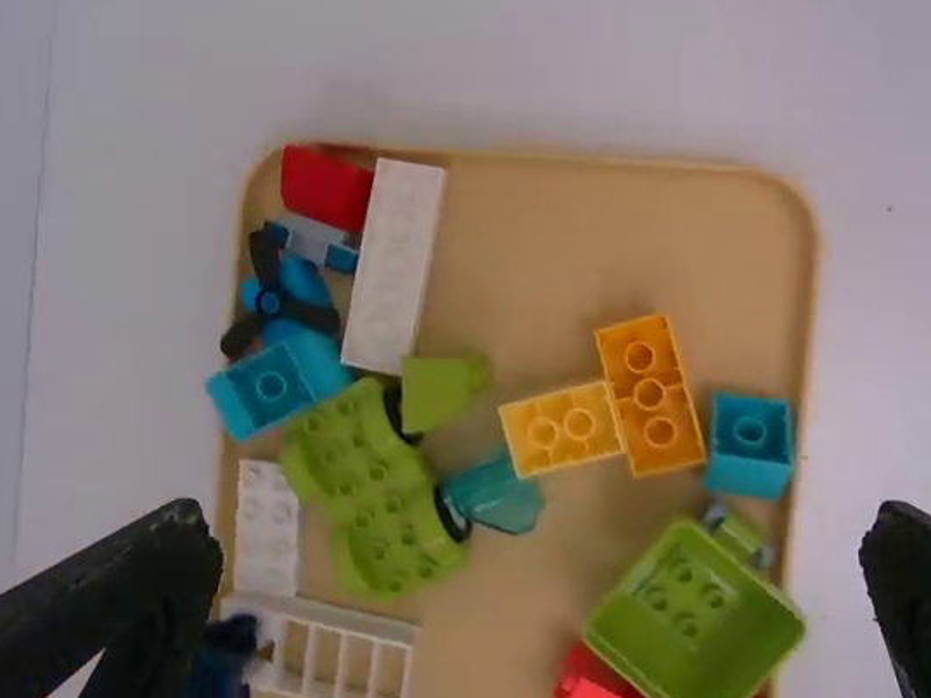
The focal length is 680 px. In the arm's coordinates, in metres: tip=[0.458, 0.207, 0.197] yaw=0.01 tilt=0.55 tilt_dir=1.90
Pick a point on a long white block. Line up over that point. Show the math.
Long white block: at (393, 269)
Going straight down, the gripper lands at: (621, 404)
Error right in the picture: about -0.103 m
Error up in the picture: about 0.060 m
Picture right, in the arm's axes = (cos(yaw), sin(yaw)) = (cos(0.01), sin(0.01)) = (1.000, 0.010)
Picture up, in the arm's axes = (-sin(yaw), cos(yaw)) = (-0.010, 1.000)
Move = error right * picture right + error up * picture up = -0.103 * (1.000, 0.010) + 0.060 * (-0.010, 1.000) = (-0.104, 0.059) m
Target = tip + move = (0.458, 0.207) + (-0.104, 0.059) = (0.354, 0.266) m
Distance to move = sqrt((-0.104)^2 + 0.059^2) = 0.120 m
Lined up before the move (within 0.02 m)? 0.120 >= 0.02, so no
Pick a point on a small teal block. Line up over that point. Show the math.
Small teal block: at (751, 444)
Going straight down, the gripper lands at: (621, 404)
Error right in the picture: about 0.053 m
Error up in the picture: about -0.016 m
Picture right, in the arm's axes = (cos(yaw), sin(yaw)) = (cos(0.01), sin(0.01)) = (1.000, 0.010)
Picture up, in the arm's axes = (-sin(yaw), cos(yaw)) = (-0.010, 1.000)
Move = error right * picture right + error up * picture up = 0.053 * (1.000, 0.010) + (-0.016) * (-0.010, 1.000) = (0.053, -0.015) m
Target = tip + move = (0.458, 0.207) + (0.053, -0.015) = (0.511, 0.192) m
Distance to move = sqrt(0.053^2 + (-0.015)^2) = 0.055 m
Lined up before the move (within 0.02 m)? 0.055 >= 0.02, so no
